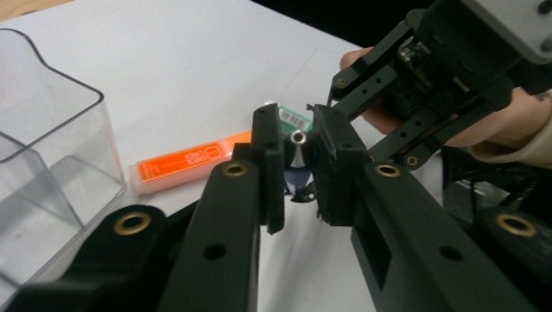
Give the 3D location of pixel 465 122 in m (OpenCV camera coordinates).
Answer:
(0.101, -0.018, 0.150)

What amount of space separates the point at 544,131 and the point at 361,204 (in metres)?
0.23

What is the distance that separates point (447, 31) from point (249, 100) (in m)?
0.21

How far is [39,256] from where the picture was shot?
0.557 ft

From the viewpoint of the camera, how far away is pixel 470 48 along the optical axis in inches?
5.38

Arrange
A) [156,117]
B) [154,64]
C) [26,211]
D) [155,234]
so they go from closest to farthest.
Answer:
[155,234]
[26,211]
[156,117]
[154,64]

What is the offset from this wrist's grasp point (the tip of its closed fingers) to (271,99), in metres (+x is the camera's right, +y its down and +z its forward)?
(-0.010, -0.060, 0.217)

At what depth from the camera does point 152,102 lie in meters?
0.28

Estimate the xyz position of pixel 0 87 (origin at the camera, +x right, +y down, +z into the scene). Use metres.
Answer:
(-0.154, -0.038, 0.157)

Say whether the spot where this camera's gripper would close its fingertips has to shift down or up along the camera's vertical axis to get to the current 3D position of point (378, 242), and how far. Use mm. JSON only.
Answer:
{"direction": "down", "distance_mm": 28}

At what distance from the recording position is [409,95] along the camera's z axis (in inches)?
6.62

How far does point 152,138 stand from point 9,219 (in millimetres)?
126

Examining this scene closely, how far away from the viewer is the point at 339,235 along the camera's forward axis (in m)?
0.23

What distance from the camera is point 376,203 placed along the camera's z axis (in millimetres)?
71

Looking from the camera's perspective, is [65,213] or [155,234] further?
[65,213]

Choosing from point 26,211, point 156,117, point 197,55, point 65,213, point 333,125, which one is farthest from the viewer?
point 197,55

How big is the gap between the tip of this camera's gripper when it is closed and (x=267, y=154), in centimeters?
2.4

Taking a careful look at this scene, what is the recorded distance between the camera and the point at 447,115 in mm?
152

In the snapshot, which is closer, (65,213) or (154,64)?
(65,213)

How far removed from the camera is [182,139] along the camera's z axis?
255mm

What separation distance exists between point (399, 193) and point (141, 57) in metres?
0.33

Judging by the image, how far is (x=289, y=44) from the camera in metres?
0.42

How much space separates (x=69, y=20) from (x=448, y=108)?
0.41 meters

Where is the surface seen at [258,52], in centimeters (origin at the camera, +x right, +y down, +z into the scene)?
(-2.4, -14.1, 38.5)

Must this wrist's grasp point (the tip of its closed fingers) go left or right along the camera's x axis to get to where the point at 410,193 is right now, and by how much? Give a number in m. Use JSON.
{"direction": "right", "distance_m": 0.029}

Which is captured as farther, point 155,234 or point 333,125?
point 333,125

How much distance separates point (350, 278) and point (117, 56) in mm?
322
